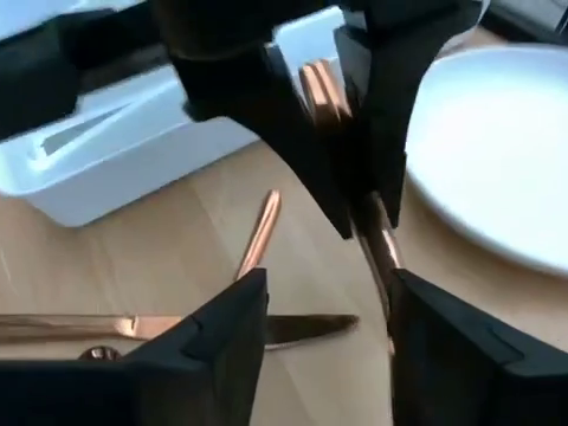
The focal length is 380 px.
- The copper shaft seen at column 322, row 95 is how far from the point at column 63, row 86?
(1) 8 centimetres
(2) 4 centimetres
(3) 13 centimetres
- 1
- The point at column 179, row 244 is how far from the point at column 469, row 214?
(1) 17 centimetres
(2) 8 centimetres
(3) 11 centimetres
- 1
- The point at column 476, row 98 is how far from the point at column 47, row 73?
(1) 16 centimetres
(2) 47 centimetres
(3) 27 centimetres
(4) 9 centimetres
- 3
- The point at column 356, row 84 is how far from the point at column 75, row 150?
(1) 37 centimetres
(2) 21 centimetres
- 2
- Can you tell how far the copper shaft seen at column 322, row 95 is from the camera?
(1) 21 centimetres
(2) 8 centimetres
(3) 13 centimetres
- 3
